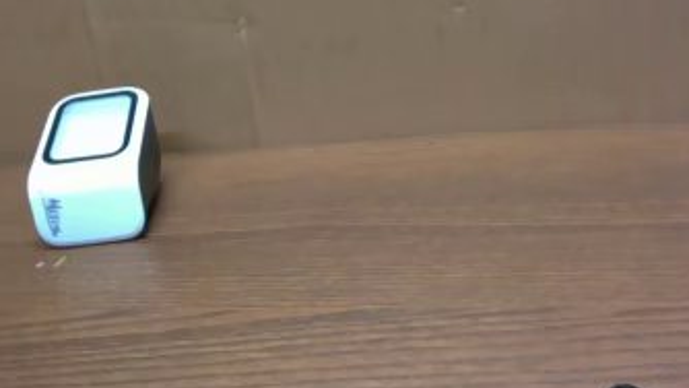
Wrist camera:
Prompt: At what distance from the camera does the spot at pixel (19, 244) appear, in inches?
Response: 20.8 in.

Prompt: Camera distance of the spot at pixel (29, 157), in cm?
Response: 69.3 cm.

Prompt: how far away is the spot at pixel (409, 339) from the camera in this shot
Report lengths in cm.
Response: 38.5 cm.

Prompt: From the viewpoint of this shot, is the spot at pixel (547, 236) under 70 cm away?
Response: Yes.

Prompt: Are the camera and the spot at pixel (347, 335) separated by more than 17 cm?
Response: Yes.

